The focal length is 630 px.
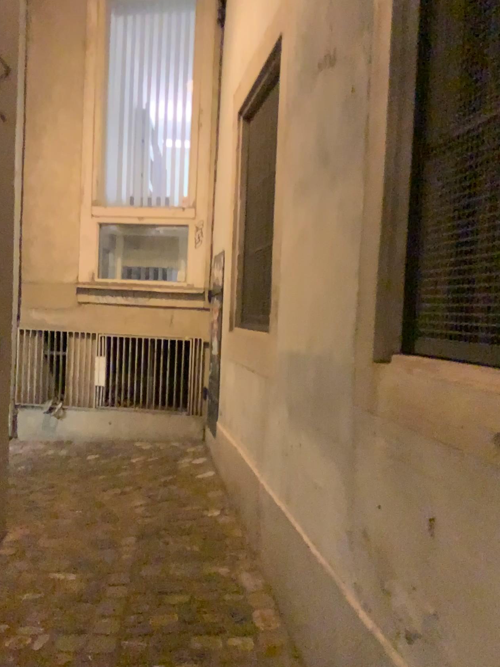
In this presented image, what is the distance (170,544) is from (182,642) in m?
0.78

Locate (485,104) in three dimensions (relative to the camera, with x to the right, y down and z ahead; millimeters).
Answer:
(448, -435, 1194)

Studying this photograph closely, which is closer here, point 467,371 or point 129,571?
point 467,371

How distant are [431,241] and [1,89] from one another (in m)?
1.96

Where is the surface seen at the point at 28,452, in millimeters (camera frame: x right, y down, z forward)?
(-1568, 838, 4447)

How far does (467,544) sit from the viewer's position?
1075mm

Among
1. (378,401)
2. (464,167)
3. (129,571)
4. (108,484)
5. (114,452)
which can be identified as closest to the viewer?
(464,167)

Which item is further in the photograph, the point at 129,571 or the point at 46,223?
the point at 46,223

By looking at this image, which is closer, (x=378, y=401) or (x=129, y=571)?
(x=378, y=401)

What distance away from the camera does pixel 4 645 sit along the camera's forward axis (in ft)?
6.64

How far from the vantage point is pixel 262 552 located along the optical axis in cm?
259

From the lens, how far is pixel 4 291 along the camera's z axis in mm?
2602

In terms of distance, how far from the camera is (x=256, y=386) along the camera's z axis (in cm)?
289

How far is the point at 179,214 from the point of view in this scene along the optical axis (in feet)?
15.6

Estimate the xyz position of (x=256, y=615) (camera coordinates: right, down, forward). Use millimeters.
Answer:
(24, 1009, 2249)

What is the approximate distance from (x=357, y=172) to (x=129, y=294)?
11.2 ft

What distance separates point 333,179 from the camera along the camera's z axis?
6.01 feet

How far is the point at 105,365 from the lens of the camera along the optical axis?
4.92 metres

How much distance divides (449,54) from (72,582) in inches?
87.4

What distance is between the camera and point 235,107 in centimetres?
334

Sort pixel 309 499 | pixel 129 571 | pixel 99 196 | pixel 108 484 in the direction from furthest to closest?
pixel 99 196 > pixel 108 484 > pixel 129 571 > pixel 309 499

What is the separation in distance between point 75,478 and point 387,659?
2.86m

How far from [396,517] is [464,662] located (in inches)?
13.1
